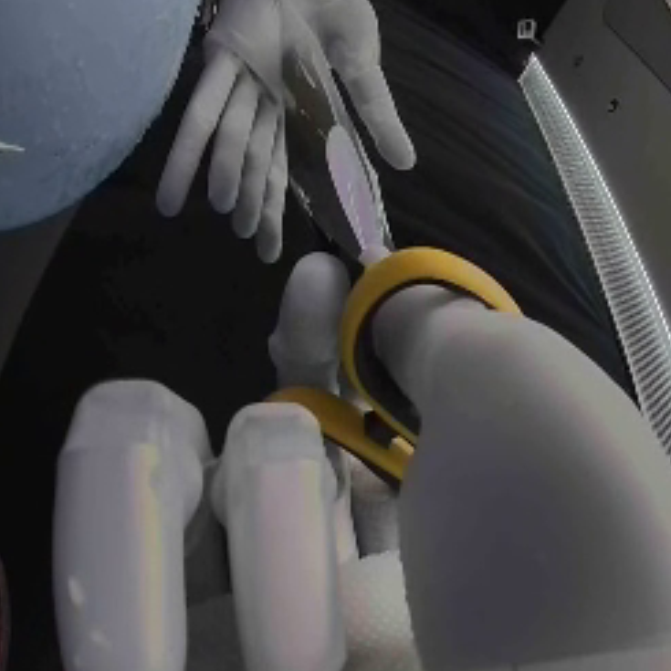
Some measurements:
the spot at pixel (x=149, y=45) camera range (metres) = 0.12
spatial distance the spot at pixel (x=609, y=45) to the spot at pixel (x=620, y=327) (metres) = 1.44
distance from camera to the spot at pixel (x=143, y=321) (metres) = 0.65
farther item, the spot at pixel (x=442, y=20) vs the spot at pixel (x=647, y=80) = spot at pixel (x=442, y=20)
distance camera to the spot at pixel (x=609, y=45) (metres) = 1.53
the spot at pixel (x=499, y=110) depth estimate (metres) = 1.85
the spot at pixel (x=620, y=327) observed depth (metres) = 1.29
